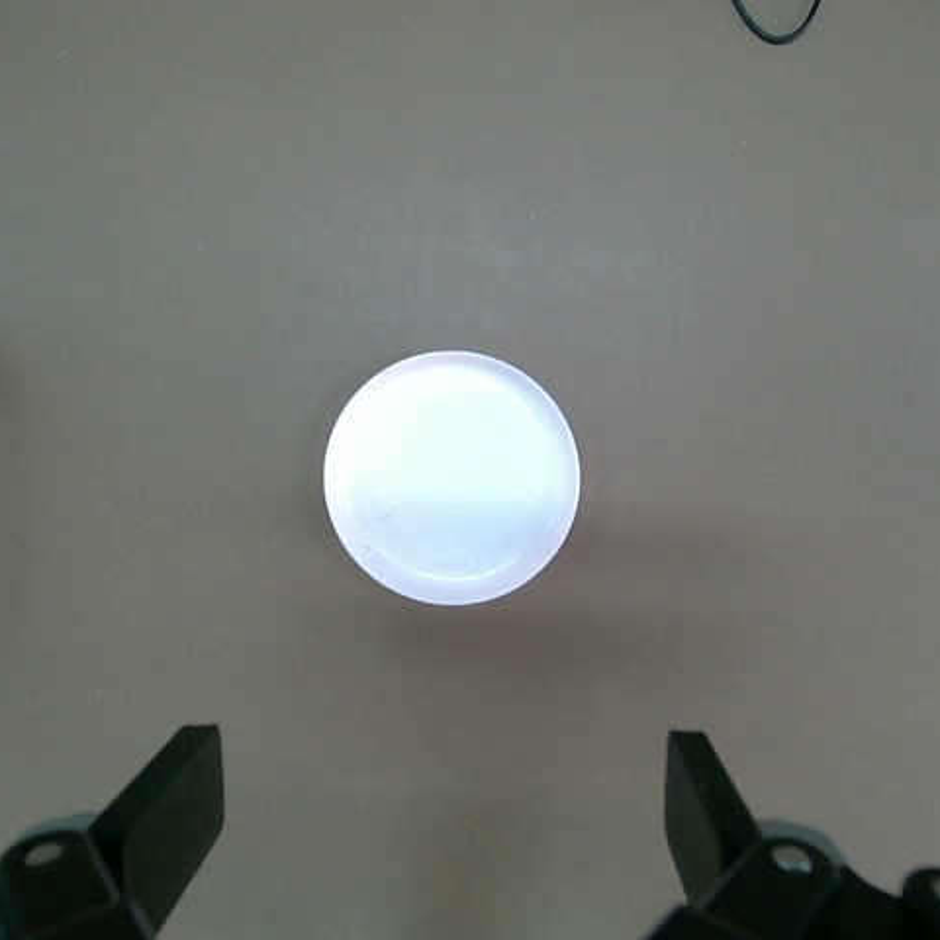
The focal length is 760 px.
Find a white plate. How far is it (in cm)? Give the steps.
Position in the image: (453, 476)
Endpoints: (324, 477), (580, 477)
Size in the image = 580 - 324 = 256 px
Actual size ≈ 18.7 cm
Depth = focal length × actual size / size in the image = 760 × 18.7 / 256 = 55.5 cm
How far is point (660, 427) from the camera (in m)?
0.563
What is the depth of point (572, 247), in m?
0.547
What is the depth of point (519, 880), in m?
0.606
